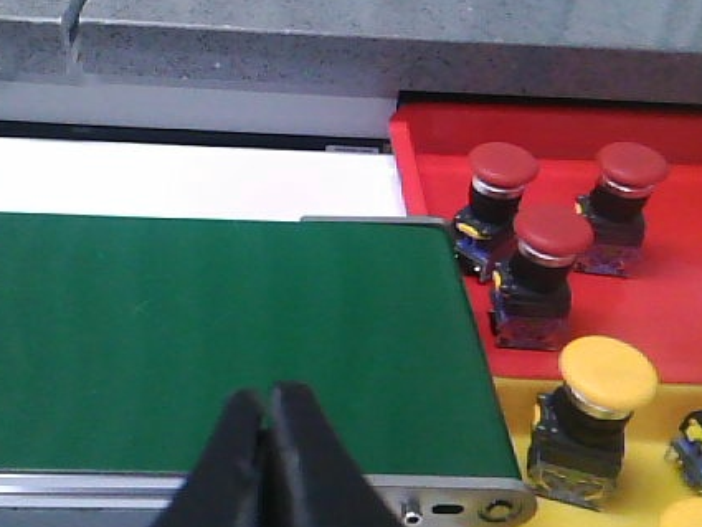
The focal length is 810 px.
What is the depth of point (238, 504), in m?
0.08
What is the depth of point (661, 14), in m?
0.57
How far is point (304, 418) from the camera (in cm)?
10.1
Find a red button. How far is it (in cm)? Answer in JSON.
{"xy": [504, 166], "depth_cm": 44.6}
